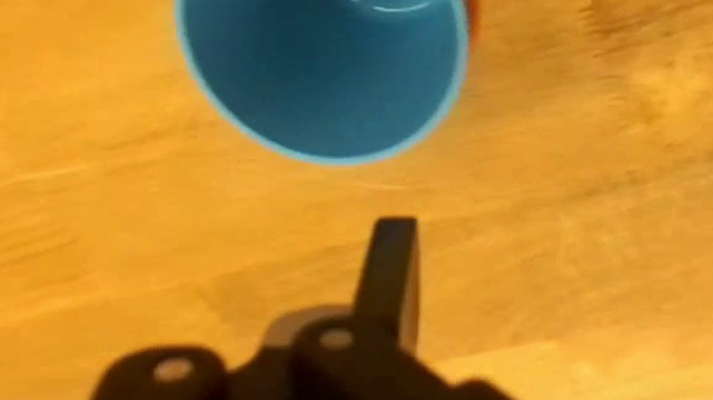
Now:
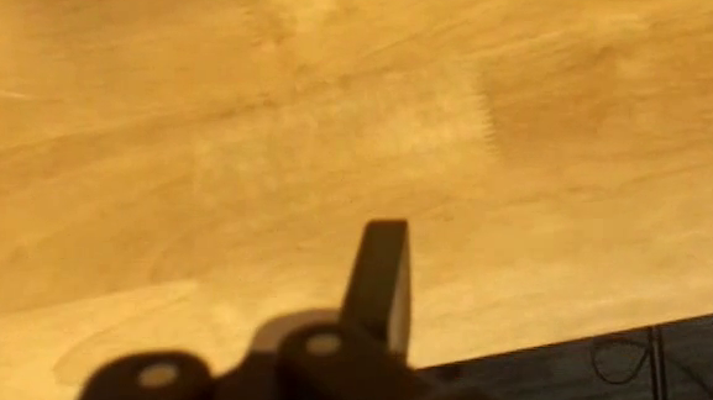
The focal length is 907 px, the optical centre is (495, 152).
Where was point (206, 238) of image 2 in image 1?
[569, 304]
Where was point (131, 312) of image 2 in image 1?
[495, 370]
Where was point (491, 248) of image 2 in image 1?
out of view
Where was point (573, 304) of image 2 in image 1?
out of view
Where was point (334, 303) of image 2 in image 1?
[693, 357]
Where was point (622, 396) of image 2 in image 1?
out of view
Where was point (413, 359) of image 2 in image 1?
out of view
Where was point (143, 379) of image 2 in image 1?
on the gripper
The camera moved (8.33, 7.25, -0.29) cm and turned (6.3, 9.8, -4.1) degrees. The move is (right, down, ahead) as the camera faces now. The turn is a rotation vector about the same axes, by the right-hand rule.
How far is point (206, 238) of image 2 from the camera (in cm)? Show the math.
Match in image 1: (569, 304)
Lens distortion: small
With the camera's turn undone = (569, 304) rotated by (-6.3, -9.8, 4.1) degrees = (398, 409)
Disparity in x = 398 - 206 = 192 px
Pixels from centre = 398 - 495 = -97 px
Depth = (focal length · move right - pixels from centre · move ahead) / disparity = (907 · 8.33 - (-97) · (-0.29)) / 192 = (7555.31 - 28.13) / 192 = 7527.18 / 192 = 39.2 cm
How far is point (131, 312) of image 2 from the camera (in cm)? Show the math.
Match in image 1: (495, 370)
Lens distortion: small
With the camera's turn undone = (495, 370) rotated by (-6.3, -9.8, 4.1) degrees = (315, 477)
Disparity in x = 315 - 131 = 184 px
Pixels from centre = 315 - 495 = -180 px
Depth = (focal length · move right - pixels from centre · move ahead) / disparity = (907 · 8.33 - (-180) · (-0.29)) / 184 = (7555.31 - 52.2) / 184 = 7503.11 / 184 = 40.8 cm
